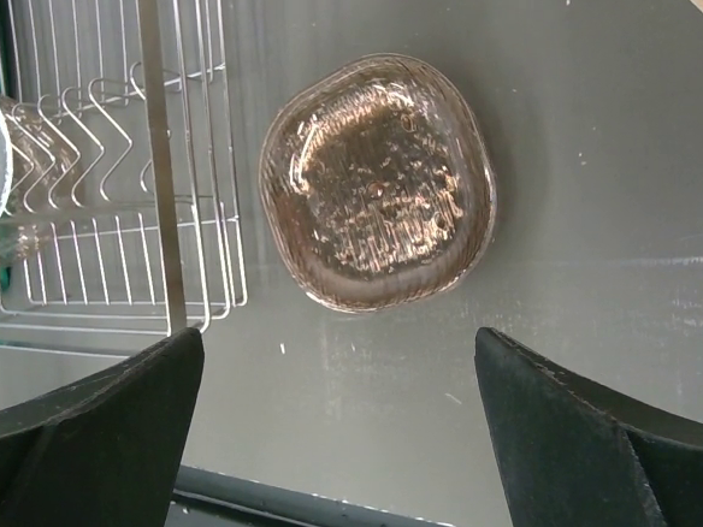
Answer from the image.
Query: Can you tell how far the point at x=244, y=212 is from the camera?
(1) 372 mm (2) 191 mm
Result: 1
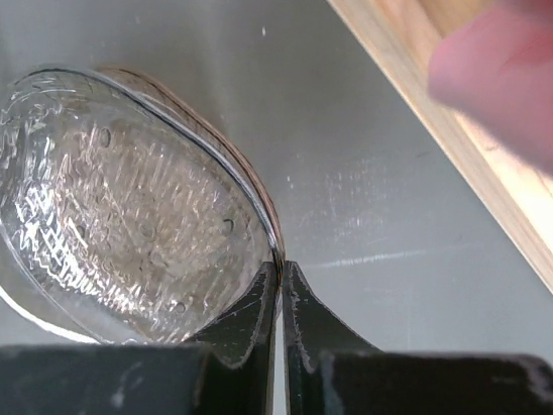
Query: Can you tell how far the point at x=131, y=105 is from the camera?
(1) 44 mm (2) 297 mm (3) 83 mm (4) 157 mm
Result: 4
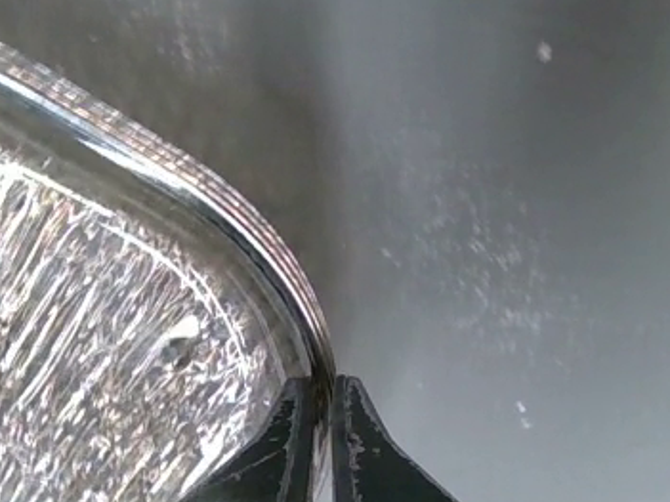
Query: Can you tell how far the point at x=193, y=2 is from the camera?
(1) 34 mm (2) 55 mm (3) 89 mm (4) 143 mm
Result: 4
